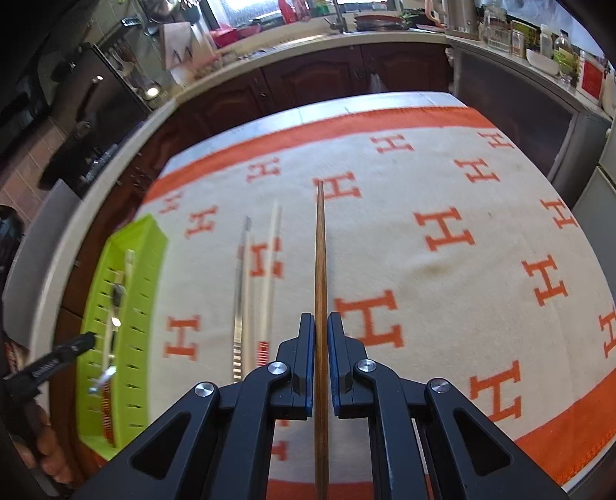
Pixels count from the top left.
nearer the camera, the spot at <256, 209> or the spot at <487, 238> = The spot at <487, 238>
farther from lens, the spot at <323, 440> or the spot at <491, 341> = The spot at <491, 341>
more distant: the spot at <360, 217> or the spot at <519, 288> = The spot at <360, 217>
distance camera to the spot at <347, 212> = 0.22 m
